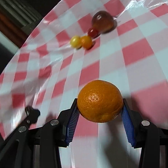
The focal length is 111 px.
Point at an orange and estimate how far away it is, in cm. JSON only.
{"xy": [100, 101], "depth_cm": 9.9}
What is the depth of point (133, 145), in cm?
6.4
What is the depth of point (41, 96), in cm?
35.4
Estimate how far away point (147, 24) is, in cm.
22.8
